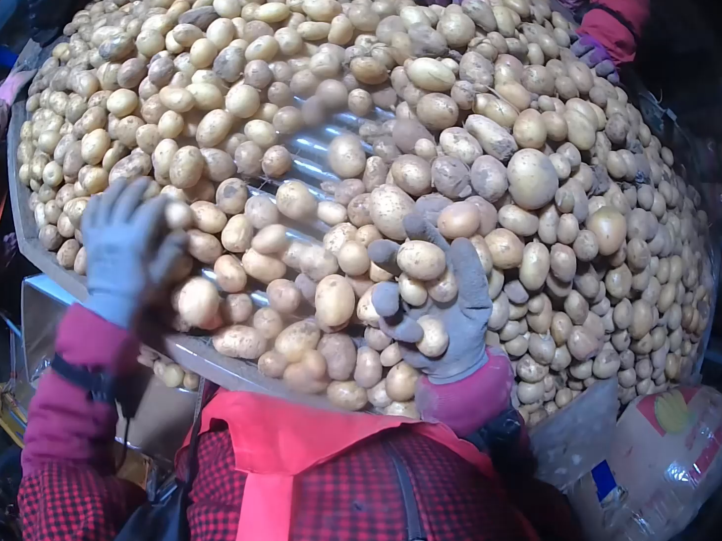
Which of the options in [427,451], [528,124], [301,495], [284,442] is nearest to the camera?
[301,495]

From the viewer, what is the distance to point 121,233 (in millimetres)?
233

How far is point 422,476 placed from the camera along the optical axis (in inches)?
6.54

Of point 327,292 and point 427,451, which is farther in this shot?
point 327,292

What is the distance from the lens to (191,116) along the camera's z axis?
0.990 ft

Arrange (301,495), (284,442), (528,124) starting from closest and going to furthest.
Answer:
(301,495)
(284,442)
(528,124)

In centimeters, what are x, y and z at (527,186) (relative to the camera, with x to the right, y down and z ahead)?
(15.7, -7.7, 24.5)

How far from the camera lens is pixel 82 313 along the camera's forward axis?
0.657 feet

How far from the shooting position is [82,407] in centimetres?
16.8

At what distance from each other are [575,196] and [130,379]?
517mm

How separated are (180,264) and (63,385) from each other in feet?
0.642

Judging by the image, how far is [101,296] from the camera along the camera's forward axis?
22.6 cm

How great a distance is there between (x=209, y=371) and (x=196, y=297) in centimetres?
9.6

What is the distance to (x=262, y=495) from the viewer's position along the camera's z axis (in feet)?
0.407

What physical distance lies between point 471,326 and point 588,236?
0.165 meters

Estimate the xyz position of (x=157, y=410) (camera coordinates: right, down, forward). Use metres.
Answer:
(-0.426, 0.304, 0.494)

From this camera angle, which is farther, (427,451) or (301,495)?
(427,451)

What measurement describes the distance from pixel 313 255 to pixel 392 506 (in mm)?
257

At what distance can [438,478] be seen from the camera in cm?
16.9

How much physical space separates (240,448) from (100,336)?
0.612 feet

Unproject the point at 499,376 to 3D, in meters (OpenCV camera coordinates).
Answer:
(0.134, 0.096, 0.256)

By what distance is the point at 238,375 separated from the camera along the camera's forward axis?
326 mm

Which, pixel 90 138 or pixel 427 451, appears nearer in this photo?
pixel 427 451
